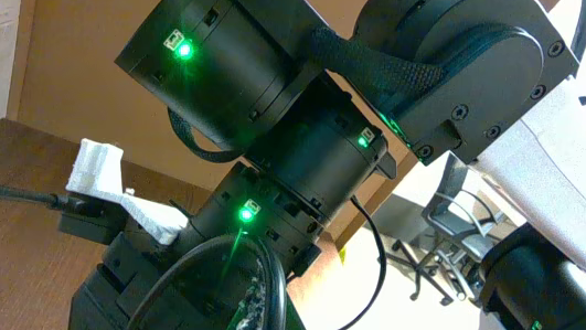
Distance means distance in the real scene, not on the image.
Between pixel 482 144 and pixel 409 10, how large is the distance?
0.218 ft

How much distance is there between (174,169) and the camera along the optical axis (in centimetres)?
82.0

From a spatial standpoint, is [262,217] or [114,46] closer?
[262,217]

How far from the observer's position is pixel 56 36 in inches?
26.12

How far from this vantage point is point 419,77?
0.14 m

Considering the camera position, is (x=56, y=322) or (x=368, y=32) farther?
(x=56, y=322)

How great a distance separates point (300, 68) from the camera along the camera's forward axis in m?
0.15

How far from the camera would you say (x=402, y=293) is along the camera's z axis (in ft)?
8.50

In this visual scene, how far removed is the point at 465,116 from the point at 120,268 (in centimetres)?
15.4

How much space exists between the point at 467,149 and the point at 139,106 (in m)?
0.71

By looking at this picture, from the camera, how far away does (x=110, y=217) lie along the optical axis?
186mm

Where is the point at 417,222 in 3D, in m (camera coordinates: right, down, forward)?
(1.053, 0.489, 3.075)

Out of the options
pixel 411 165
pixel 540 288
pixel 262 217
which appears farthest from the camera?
pixel 411 165

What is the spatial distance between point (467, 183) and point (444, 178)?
15.16 inches

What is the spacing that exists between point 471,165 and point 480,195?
2895mm

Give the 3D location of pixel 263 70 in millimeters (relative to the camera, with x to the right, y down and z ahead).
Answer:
(-12, -37, 143)

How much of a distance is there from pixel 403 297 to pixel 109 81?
243.4 cm

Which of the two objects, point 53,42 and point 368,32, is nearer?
point 368,32

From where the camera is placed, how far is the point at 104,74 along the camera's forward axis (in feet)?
2.31

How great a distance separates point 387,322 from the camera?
222.4 centimetres

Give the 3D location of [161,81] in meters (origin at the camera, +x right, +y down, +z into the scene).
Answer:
(-0.049, -0.031, 0.132)

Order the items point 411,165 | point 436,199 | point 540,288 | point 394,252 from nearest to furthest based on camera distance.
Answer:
point 540,288 → point 411,165 → point 436,199 → point 394,252

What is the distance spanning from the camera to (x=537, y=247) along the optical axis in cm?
30.1
